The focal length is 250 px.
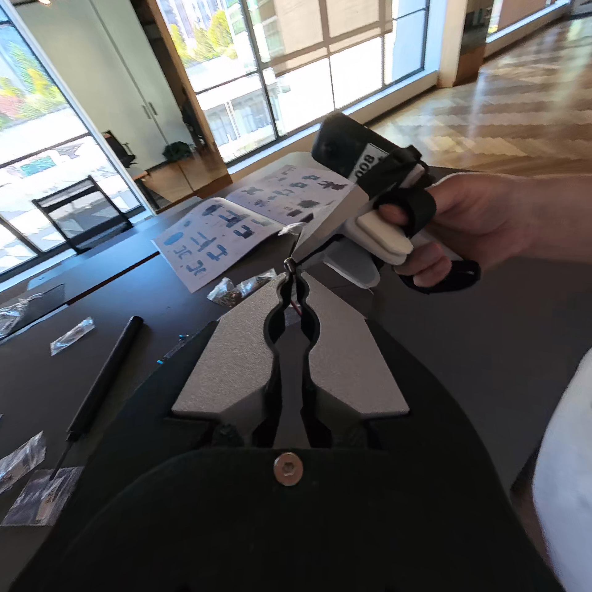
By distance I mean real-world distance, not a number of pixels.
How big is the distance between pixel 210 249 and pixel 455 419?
0.462 meters

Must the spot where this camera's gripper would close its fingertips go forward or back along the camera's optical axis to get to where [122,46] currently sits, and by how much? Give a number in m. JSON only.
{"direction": "forward", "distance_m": 1.875}

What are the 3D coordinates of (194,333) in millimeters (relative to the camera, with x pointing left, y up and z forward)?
(134, -50, 327)

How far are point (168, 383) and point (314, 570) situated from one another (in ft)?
0.180

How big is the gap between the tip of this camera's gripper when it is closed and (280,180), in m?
0.557

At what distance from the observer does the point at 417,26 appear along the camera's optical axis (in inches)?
170.76

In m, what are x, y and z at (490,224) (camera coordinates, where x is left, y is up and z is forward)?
(-0.144, 0.052, 0.183)

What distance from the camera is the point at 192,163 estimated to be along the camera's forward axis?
2.664 m

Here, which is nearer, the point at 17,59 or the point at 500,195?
the point at 500,195

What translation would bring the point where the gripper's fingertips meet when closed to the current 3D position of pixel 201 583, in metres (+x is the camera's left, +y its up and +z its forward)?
(0.014, -0.058, -0.115)

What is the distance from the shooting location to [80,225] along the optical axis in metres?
1.933

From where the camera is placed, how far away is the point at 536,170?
2.147 metres

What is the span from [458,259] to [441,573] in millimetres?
201

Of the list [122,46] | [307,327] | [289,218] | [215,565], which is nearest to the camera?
[215,565]

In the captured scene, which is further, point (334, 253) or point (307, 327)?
point (334, 253)

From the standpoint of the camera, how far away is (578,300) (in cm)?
22.9

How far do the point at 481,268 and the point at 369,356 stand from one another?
177 millimetres

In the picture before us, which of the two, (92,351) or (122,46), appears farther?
(122,46)

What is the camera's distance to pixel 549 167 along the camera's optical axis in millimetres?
2133

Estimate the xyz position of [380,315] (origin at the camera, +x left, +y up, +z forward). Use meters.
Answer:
(-0.093, -0.022, 0.273)

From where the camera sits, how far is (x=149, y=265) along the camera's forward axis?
0.491 metres

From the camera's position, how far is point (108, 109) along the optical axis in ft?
7.169

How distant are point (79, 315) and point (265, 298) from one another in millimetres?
480

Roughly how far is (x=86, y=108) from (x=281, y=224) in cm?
293.9

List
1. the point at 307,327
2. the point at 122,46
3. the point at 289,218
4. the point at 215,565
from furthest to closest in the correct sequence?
the point at 122,46
the point at 289,218
the point at 307,327
the point at 215,565

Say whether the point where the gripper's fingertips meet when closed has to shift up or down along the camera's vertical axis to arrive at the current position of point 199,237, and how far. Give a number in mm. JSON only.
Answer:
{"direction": "up", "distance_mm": 104}

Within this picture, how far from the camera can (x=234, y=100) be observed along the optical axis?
3227 millimetres
